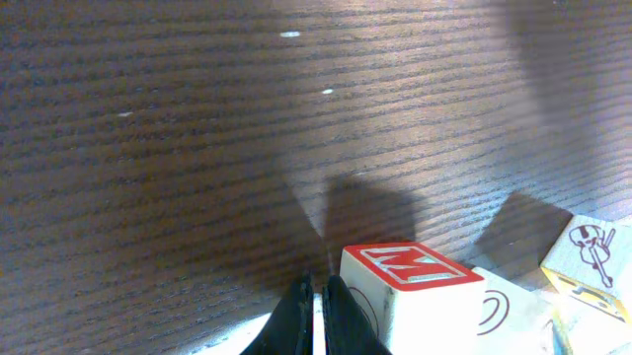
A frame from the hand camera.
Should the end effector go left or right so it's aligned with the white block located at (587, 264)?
right
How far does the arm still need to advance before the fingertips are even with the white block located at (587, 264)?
around 1.3 inches
